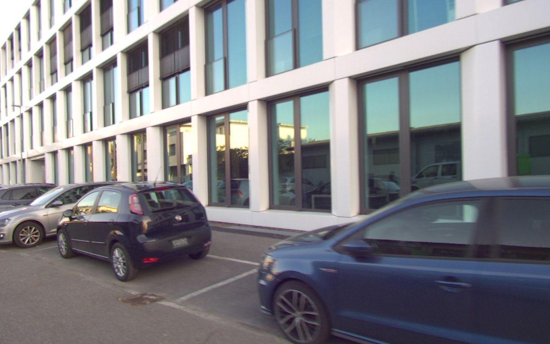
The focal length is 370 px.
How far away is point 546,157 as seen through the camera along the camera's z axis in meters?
6.21

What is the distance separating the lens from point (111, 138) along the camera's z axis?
1644cm

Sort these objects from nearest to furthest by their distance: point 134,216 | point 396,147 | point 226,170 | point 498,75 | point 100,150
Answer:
point 134,216, point 498,75, point 396,147, point 226,170, point 100,150

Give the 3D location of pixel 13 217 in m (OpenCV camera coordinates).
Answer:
(-6.23, 1.05, 8.27)

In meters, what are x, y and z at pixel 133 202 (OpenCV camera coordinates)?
(-2.24, 0.47, 5.66)

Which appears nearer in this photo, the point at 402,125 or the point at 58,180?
the point at 402,125

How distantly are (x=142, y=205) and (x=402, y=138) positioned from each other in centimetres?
514

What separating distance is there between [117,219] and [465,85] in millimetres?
6226

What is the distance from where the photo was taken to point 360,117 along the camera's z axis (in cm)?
827

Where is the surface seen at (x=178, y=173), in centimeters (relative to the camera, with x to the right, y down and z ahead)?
(-346, 6, 1302)

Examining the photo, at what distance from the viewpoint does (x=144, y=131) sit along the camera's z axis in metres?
14.4

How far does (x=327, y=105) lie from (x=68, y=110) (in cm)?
1852

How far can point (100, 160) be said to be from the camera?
17.2 m

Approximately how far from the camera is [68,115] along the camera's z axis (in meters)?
21.1

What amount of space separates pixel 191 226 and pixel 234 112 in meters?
5.88

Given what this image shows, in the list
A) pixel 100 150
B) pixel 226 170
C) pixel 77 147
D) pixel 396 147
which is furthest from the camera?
pixel 77 147

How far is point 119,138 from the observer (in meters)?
15.4

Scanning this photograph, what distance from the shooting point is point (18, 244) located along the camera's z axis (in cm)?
822

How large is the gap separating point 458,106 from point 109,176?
1550cm

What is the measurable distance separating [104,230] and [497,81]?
665 centimetres

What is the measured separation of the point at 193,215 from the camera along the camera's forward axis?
237 inches

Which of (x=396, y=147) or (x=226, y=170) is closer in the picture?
(x=396, y=147)

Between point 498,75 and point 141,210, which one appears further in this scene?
point 498,75
